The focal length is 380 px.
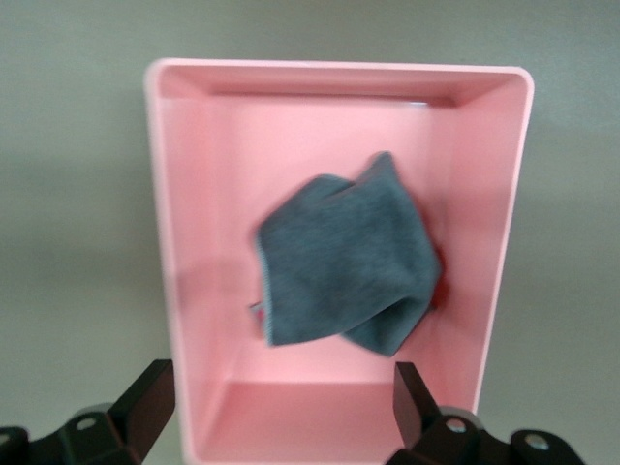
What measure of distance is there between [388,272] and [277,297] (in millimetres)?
111

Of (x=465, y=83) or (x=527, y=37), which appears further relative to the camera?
(x=527, y=37)

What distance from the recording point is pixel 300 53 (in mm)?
321

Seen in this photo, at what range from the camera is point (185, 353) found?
295 millimetres

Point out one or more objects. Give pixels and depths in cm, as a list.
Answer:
- bin (193, 193): 30.3 cm

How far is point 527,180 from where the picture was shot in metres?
0.355

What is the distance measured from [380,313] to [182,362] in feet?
0.611

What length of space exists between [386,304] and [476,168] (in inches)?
5.61

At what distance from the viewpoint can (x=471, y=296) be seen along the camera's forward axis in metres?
0.317

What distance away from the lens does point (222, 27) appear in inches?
12.33

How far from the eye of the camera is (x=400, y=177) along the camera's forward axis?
1.163 feet

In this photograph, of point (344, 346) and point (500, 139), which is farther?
point (344, 346)

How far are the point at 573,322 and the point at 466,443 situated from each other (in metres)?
0.387

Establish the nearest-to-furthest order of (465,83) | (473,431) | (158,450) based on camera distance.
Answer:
(473,431) → (465,83) → (158,450)

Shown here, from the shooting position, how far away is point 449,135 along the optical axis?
1.125ft

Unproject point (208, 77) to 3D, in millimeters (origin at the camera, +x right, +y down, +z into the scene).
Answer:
(-74, -112, 267)

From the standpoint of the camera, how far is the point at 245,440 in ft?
1.113

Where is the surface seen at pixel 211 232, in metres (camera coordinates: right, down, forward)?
(-0.096, -0.001, 0.356)
